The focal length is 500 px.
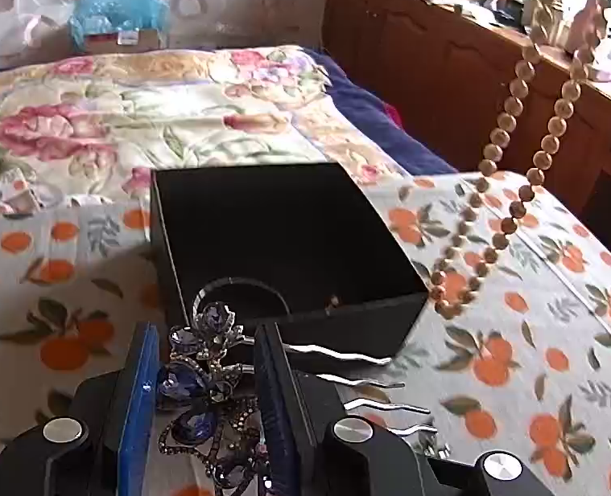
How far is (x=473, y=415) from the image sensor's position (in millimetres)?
267

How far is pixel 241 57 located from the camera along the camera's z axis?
1.374 meters

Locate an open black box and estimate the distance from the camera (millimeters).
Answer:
(282, 242), 338 millimeters

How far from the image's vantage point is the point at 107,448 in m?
0.068

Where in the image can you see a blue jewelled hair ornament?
(209,395)

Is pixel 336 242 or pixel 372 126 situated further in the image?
pixel 372 126

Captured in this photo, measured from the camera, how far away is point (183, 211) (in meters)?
0.302

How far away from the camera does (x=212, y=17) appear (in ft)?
6.315

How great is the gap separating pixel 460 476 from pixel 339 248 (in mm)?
258

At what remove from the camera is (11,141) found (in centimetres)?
87.2

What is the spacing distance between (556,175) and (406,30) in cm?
83.1

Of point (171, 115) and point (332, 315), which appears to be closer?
point (332, 315)

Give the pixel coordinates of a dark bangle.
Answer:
(249, 290)

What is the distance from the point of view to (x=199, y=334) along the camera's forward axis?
0.122 meters

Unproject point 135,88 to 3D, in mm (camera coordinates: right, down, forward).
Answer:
(-417, -400, 1141)

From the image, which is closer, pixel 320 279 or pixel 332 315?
pixel 332 315

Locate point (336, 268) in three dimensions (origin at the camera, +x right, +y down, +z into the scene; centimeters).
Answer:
(2.1, 1.3, 32.7)

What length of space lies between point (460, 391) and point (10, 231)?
1.021ft

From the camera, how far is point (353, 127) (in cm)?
119.8
